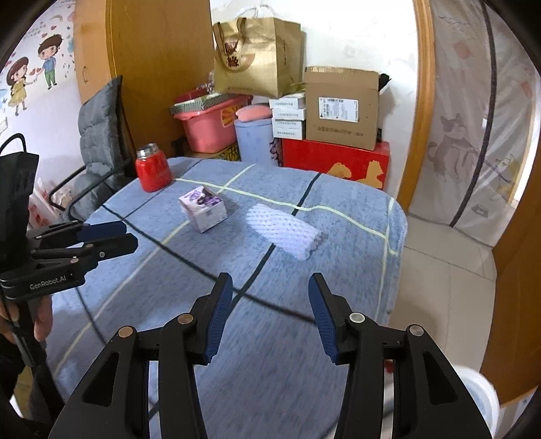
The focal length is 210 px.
Looking through the camera, pixel 419,122 is about 53.8 cm away.
The direct distance between pixel 419,122 and pixel 314,148 works out to 42.7 cm.
Along the camera's viewing axis, pixel 152,181 is 41.8 cm out.
A string stretched from pixel 363,278 to pixel 295,209 would measure 15.4 cm.
From where the picture was taken, pixel 109,320 is about 19.0 cm away.
As the crow flies, pixel 343,163 to pixel 109,320 is 75.1 cm.
